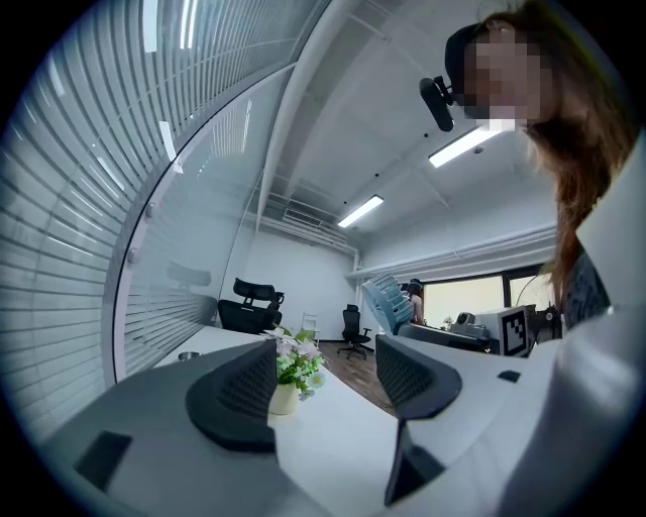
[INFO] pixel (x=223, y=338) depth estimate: 0.67 m
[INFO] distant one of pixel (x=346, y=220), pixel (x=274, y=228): pixel (x=274, y=228)
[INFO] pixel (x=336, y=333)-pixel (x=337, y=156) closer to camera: pixel (x=337, y=156)
